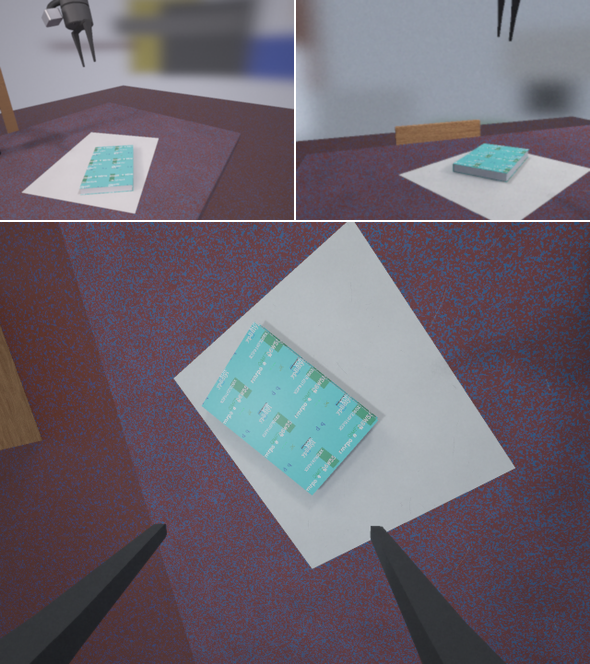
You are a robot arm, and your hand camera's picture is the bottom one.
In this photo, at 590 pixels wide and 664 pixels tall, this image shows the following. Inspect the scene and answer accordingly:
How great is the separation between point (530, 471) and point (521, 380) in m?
0.102

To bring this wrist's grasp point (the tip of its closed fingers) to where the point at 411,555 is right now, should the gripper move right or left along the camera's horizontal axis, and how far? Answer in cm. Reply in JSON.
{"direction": "right", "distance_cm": 15.8}

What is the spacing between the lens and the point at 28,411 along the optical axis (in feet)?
5.530

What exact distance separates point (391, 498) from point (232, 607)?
1.000ft

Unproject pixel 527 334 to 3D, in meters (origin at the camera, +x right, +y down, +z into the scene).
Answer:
(0.235, -0.109, 0.314)

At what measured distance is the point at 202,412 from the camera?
0.418 metres

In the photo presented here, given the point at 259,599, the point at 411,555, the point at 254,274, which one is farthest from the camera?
the point at 259,599

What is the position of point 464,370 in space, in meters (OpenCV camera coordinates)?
(0.182, -0.078, 0.335)

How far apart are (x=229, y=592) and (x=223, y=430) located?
0.258 metres

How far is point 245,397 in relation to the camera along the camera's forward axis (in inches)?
14.87

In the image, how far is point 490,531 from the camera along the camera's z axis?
0.369m

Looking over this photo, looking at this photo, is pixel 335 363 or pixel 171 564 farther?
pixel 171 564

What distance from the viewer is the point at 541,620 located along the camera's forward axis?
0.380 m

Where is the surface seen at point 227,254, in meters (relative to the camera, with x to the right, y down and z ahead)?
(-0.079, -0.219, 0.362)

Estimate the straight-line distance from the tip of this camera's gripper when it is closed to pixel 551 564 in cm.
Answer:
41.4

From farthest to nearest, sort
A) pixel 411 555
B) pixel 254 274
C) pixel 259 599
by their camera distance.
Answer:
pixel 259 599 > pixel 411 555 > pixel 254 274

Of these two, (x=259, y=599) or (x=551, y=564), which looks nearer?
(x=551, y=564)

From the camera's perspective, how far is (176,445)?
0.439 m

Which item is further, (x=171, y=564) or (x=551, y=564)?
(x=171, y=564)

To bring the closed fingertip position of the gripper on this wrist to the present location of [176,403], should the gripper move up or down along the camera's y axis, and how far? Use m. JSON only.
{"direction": "up", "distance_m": 0.085}

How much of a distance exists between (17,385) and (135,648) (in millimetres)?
1700

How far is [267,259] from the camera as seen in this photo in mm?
353

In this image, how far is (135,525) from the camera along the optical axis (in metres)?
1.728

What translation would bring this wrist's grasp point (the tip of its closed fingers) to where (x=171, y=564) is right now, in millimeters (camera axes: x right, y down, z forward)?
(-188, 162, 386)

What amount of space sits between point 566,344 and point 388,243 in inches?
8.08

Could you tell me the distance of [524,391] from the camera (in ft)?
1.071

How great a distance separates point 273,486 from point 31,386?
1.890 m
